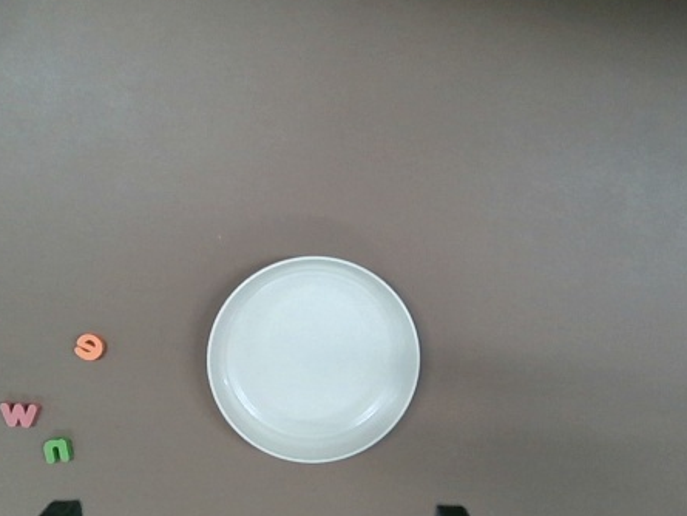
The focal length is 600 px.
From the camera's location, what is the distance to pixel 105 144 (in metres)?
0.544

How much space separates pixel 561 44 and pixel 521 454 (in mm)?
393

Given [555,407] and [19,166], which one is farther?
[555,407]

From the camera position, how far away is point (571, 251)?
0.586 meters

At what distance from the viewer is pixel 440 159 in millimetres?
569

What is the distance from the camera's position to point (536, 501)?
1.982 feet

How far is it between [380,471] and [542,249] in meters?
0.269

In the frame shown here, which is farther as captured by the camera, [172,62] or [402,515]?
[402,515]

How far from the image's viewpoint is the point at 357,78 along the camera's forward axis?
0.557 m

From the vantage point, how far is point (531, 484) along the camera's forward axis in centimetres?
60.2

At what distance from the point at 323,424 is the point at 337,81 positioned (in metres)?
0.323

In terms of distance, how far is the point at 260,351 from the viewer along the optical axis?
564 millimetres

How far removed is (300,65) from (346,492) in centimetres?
41.3

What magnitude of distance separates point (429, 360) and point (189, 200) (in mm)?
277

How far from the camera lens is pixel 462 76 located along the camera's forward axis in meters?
0.564

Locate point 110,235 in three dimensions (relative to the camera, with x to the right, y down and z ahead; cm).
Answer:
(-21.9, -2.1, 55.0)

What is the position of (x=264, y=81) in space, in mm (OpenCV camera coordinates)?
(-72, -160, 551)

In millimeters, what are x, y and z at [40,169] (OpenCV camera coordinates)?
(-280, -82, 541)

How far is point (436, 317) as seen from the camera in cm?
58.1

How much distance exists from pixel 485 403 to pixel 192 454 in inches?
11.63

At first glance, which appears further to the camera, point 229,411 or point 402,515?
point 402,515
